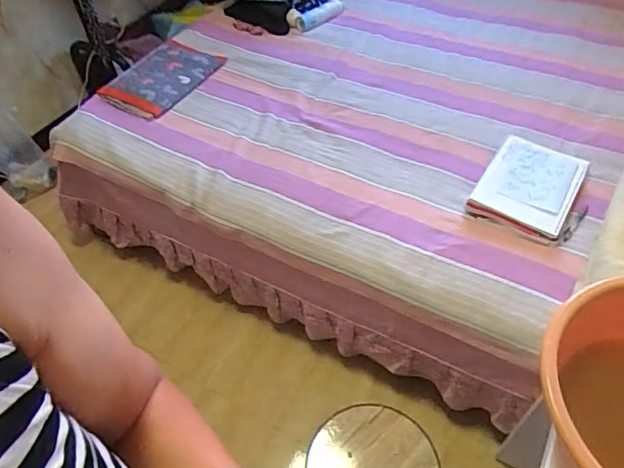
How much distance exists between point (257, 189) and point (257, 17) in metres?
1.02

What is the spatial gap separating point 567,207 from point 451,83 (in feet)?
2.26

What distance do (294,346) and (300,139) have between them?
0.64m

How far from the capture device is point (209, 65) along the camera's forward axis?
5.686 feet

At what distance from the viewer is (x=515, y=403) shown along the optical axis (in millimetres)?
1157

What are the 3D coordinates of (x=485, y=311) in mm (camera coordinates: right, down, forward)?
(378, 168, 1069)

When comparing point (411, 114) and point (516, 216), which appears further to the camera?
point (411, 114)

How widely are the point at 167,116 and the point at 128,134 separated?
0.438 ft

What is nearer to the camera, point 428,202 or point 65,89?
point 428,202

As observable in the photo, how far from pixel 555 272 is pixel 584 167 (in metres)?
0.33

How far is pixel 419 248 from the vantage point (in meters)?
1.17

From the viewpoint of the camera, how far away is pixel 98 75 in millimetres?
2279

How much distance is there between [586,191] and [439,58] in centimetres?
73.8

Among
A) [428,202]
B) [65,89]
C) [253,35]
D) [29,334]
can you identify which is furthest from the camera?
[65,89]

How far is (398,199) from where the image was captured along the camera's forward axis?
1.29 meters

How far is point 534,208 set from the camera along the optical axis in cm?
118.1

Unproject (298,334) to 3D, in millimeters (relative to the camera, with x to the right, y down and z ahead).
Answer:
(-43, 319, 1551)

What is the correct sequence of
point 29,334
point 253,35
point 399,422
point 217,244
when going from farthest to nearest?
point 253,35 > point 217,244 > point 399,422 > point 29,334

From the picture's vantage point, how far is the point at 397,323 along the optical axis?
3.913 feet

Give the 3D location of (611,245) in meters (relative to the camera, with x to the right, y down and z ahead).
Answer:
(0.623, 0.024, 1.023)

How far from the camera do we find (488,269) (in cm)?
110.9

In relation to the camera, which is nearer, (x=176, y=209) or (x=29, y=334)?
(x=29, y=334)

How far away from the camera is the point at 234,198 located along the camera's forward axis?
53.29 inches
